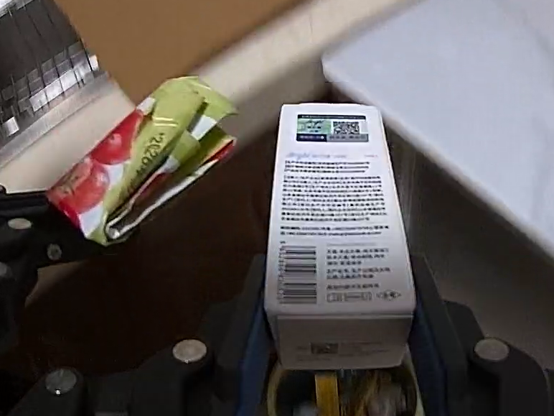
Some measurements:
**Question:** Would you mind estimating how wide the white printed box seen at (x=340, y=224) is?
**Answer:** Around 3.5 centimeters, I'd say.

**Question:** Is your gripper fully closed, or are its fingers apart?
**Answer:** Its fingers are apart

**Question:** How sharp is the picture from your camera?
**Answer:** Somewhat soft and blurry

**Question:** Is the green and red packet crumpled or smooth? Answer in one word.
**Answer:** Crumpled

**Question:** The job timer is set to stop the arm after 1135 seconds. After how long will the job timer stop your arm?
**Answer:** The job timer will stop my arm after 1135 seconds.

